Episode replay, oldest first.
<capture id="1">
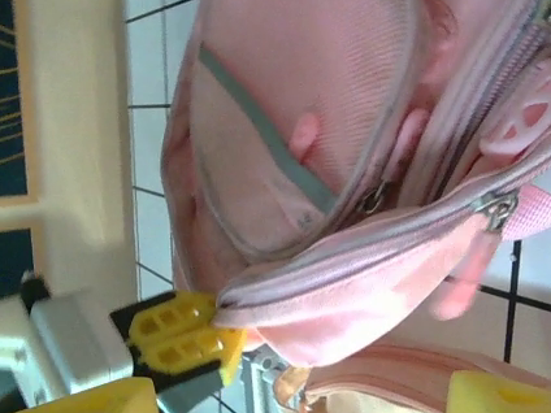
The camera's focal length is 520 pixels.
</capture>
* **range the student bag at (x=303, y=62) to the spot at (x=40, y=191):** 52.6 cm
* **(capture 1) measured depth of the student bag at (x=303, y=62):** 24.6 cm
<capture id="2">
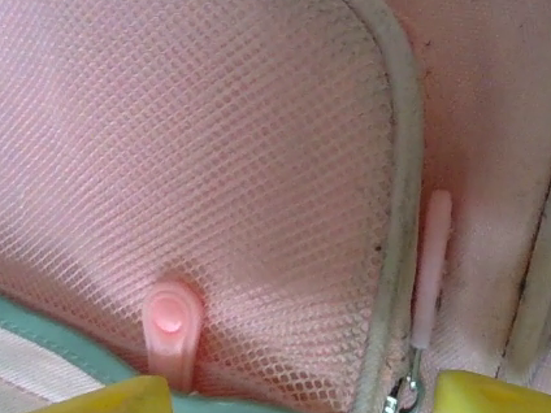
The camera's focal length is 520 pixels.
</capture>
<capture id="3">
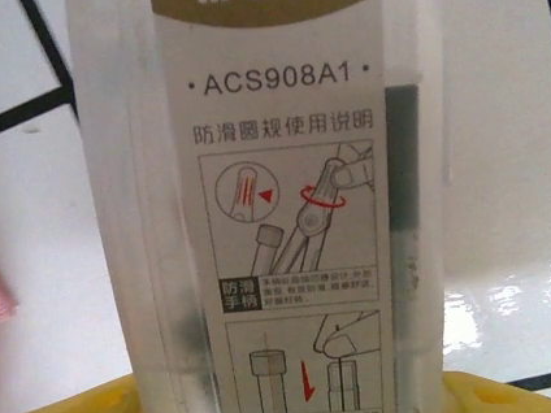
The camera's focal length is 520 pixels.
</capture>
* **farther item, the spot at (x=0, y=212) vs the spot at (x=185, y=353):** the spot at (x=0, y=212)
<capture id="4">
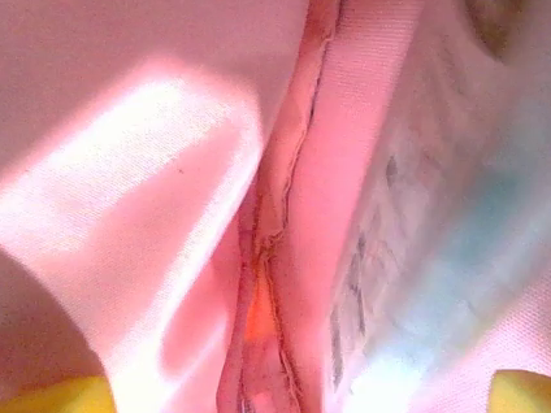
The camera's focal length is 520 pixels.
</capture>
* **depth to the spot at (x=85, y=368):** 8.9 cm
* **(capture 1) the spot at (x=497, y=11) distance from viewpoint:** 17.0 cm
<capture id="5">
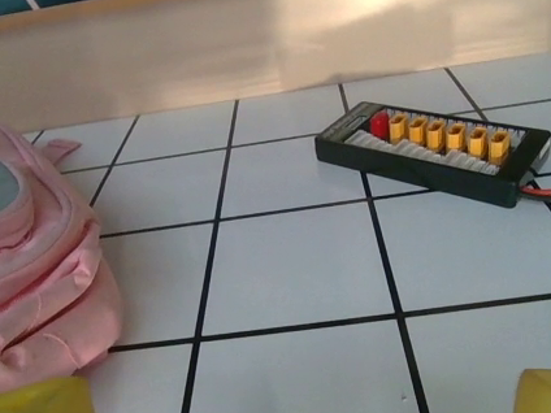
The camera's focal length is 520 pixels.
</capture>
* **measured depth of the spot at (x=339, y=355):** 23.1 cm
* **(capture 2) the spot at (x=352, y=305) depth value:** 9.5 cm
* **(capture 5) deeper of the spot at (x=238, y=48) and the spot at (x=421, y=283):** the spot at (x=238, y=48)
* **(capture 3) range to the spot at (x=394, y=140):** 6.3 cm
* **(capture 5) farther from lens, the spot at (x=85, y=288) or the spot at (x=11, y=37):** the spot at (x=11, y=37)
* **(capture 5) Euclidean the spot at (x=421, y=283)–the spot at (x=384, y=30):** 28.4 cm
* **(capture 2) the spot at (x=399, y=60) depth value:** 8.9 cm
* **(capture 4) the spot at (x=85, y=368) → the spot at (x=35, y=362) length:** 0.8 cm
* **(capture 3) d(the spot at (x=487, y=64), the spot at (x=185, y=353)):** 7.4 cm
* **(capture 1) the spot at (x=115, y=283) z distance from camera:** 73.8 cm
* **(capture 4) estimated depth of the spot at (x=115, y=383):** 9.5 cm
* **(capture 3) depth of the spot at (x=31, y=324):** 13.5 cm
